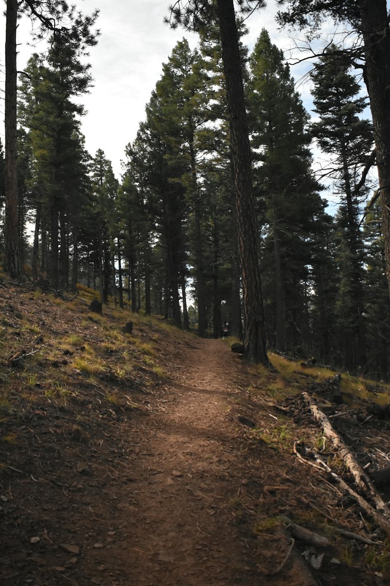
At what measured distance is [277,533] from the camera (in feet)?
10.7

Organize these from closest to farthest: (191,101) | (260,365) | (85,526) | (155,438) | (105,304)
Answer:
(85,526) → (155,438) → (260,365) → (191,101) → (105,304)

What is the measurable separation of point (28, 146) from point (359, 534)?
29.9m

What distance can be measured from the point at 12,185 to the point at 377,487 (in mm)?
11434

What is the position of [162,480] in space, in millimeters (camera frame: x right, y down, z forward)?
(-321, 1814, 3908)

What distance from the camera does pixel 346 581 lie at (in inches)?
115

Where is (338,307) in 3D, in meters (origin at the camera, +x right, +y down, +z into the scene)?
(7.99, 0.76, 22.36)

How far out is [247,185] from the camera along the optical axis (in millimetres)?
9778

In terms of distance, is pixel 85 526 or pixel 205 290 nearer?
pixel 85 526

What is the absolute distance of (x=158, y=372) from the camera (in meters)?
8.06

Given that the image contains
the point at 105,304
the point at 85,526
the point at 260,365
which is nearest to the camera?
the point at 85,526

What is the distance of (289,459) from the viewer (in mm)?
4798

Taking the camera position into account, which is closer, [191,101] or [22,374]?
[22,374]

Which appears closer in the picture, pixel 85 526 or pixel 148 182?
pixel 85 526

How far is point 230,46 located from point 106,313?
9342 millimetres

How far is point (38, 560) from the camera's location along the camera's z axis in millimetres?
2552

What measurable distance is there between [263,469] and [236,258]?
17.4 metres

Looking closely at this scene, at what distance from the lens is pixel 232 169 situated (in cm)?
1936

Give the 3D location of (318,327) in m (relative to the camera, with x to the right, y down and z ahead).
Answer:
(10.68, 2.90, 34.59)

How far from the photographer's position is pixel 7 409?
4.16 m

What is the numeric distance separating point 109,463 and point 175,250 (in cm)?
2485

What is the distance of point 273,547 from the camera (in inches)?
121

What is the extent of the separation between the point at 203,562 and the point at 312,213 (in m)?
21.0
